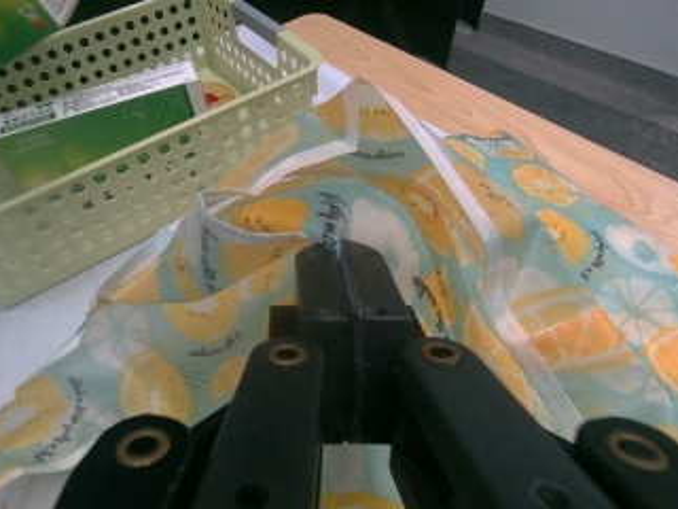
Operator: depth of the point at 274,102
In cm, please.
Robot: The point at 274,102 sits about 32.5 cm away.
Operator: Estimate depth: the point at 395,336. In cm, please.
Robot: The depth is 8.1 cm.
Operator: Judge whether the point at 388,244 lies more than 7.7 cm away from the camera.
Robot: Yep
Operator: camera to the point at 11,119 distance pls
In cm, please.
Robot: About 27.9 cm from the camera.
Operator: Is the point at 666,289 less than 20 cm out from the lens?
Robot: Nope
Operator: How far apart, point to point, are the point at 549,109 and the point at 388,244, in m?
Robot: About 1.519 m, straight-line.
